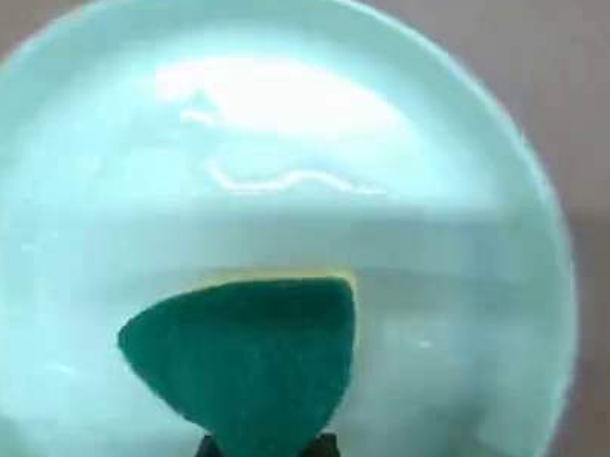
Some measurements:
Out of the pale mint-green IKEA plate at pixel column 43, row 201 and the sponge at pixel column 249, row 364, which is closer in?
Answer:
the sponge
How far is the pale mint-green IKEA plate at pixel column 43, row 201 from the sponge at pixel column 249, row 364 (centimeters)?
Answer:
8.4 centimeters
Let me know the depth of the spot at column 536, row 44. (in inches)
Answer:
6.3 inches
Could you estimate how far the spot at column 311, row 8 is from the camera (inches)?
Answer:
5.9 inches
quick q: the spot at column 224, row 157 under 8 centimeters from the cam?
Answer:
no
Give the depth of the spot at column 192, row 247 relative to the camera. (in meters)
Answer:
0.171 meters
